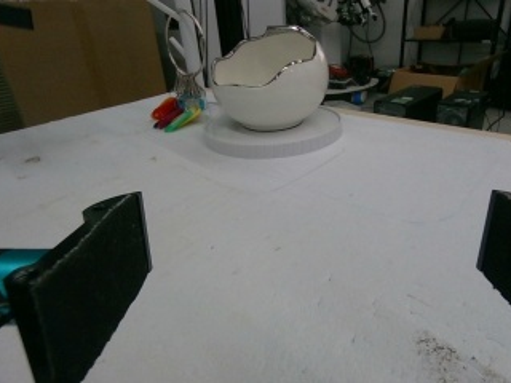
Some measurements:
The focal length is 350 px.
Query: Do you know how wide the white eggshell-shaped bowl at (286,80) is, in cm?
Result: It measures about 12.0 cm.
